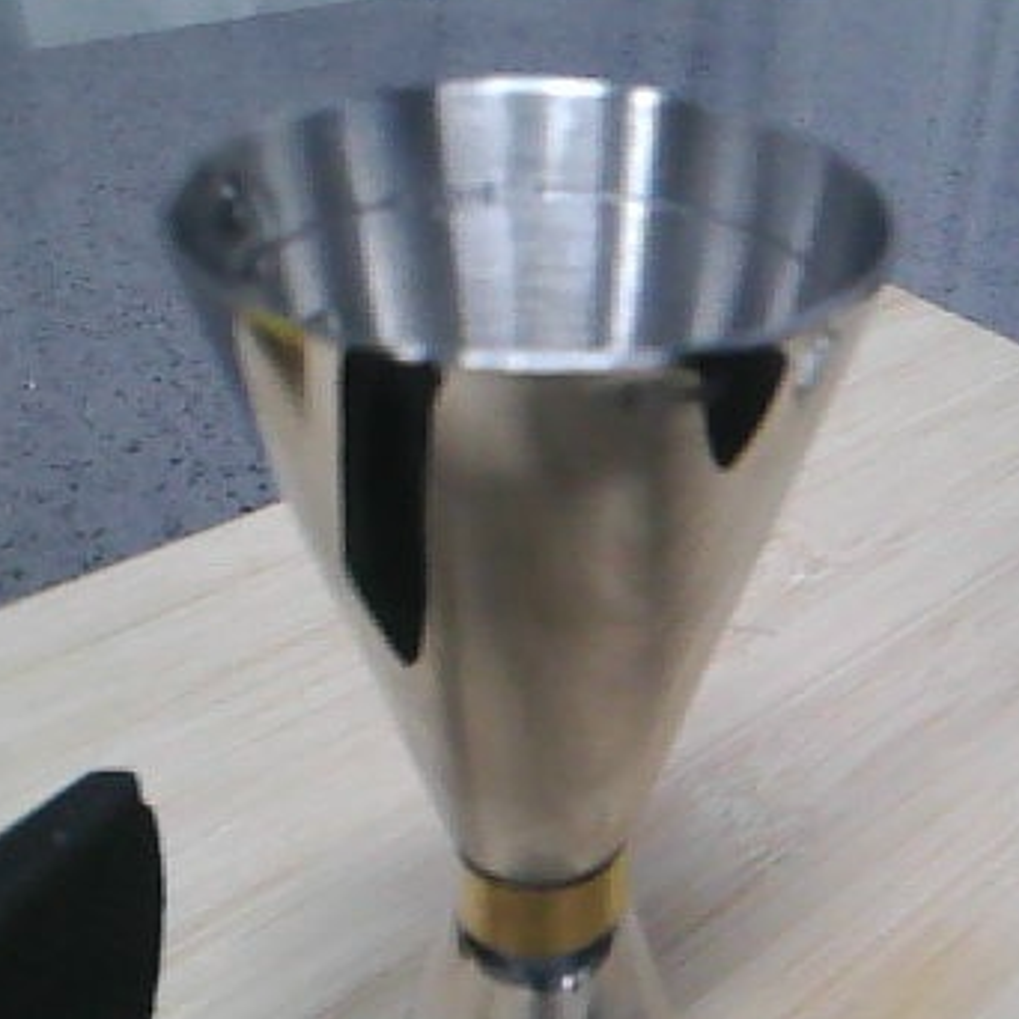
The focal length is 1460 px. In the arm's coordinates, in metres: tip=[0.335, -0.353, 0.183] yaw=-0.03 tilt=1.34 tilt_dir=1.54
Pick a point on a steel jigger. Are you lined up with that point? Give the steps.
Steel jigger: at (537, 326)
Spot straight below the gripper: (681, 884)
Error right in the image ≈ -0.013 m
Error up in the image ≈ 0.021 m
Image right, in the arm's axes = (cos(yaw), sin(yaw)) = (cos(-0.03), sin(-0.03)) = (1.000, -0.030)
Image up, in the arm's axes = (-sin(yaw), cos(yaw)) = (0.030, 1.000)
Move = error right × image right + error up × image up = -0.013 × (1.000, -0.030) + 0.021 × (0.030, 1.000) = (-0.012, 0.021) m
New position = tip + move = (0.335, -0.353) + (-0.012, 0.021) = (0.323, -0.332) m
Distance to move = √((-0.012)² + 0.021²) = 0.024 m
Lined up (within 0.02 m)? 0.024 ≥ 0.02, so no
